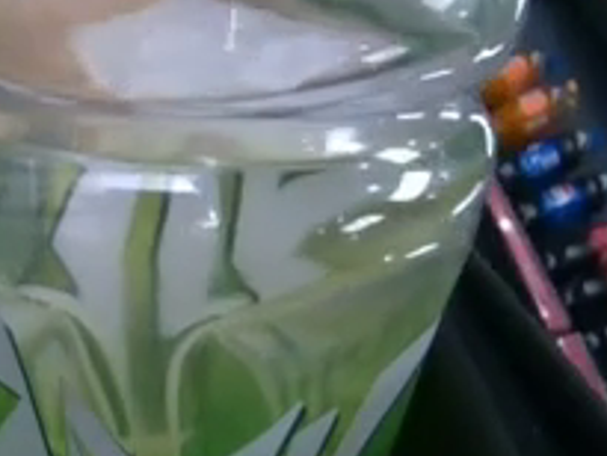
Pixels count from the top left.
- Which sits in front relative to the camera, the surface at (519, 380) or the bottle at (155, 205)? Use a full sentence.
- Of the surface at (519, 380) and the bottle at (155, 205), the shallower in depth is the bottle at (155, 205).
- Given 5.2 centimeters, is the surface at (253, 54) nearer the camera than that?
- no
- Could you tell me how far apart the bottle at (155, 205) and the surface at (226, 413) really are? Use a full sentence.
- The segment joining the bottle at (155, 205) and the surface at (226, 413) has a length of 1.9 centimeters.
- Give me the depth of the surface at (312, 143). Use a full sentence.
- The surface at (312, 143) lies at roughly 7.8 centimeters from the camera.
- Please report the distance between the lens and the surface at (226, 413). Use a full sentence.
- The surface at (226, 413) has a depth from the camera of 8.0 centimeters.
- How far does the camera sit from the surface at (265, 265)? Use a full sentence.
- The surface at (265, 265) sits 7.8 centimeters from the camera.
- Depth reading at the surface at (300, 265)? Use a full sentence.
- In camera coordinates, the surface at (300, 265) has a depth of 7.9 centimeters.
